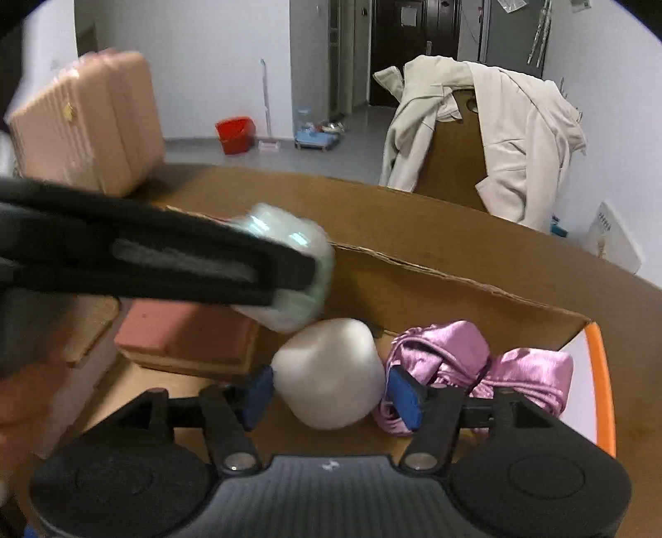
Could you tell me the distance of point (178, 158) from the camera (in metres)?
2.423

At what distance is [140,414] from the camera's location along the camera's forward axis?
0.071 metres

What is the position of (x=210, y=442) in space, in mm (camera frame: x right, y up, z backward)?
(-29, -34, -63)

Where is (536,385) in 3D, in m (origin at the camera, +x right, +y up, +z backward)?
(0.107, -0.045, -0.131)

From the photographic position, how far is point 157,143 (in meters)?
0.389

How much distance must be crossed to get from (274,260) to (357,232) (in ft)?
0.796

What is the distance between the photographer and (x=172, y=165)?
47.4 centimetres

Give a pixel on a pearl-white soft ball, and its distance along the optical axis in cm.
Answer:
[328,375], 13.3 cm

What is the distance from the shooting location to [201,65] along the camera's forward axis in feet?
6.581

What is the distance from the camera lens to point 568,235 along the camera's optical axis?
1.134 metres

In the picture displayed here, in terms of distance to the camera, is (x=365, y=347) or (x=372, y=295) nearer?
(x=365, y=347)

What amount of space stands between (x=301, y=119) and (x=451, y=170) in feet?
6.911

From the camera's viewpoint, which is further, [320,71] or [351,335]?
[320,71]

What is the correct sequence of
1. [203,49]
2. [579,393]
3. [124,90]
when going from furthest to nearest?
[203,49], [124,90], [579,393]

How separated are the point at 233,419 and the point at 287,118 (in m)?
2.711

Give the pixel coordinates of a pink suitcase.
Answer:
(86, 124)

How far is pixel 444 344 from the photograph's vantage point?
6.09 inches

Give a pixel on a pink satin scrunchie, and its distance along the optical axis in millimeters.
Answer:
[476,364], 155 millimeters

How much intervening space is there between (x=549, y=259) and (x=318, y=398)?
0.319 m

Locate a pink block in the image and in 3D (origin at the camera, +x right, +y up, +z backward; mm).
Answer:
(185, 335), at (-94, -23, -181)

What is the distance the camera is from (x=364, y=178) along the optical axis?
2038 mm

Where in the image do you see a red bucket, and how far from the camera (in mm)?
[235, 135], 2297 mm
